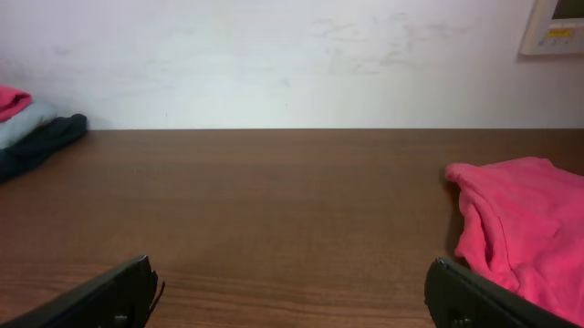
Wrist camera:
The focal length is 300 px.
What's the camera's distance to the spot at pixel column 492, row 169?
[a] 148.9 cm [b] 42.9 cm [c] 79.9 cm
b
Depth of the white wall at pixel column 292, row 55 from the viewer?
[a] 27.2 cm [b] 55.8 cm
b
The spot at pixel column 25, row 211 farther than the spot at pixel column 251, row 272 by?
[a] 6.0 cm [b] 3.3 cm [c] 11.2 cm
c
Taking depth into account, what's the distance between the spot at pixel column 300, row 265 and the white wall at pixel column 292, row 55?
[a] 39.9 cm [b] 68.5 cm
a
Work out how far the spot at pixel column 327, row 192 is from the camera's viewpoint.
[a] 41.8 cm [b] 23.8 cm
a
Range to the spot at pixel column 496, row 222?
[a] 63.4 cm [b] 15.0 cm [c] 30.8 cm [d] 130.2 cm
c
